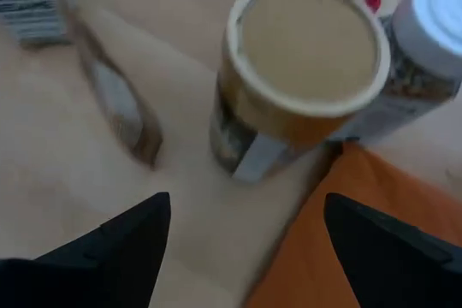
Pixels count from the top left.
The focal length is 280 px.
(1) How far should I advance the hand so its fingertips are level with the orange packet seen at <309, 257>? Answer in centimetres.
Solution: 4.7 cm.
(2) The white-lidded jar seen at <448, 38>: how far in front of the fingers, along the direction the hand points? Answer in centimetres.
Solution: 2.1 cm.
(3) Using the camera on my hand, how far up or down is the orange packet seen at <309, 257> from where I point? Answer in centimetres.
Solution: 6.7 cm down.
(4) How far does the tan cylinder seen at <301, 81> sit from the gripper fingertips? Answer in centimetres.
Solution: 4.9 cm.
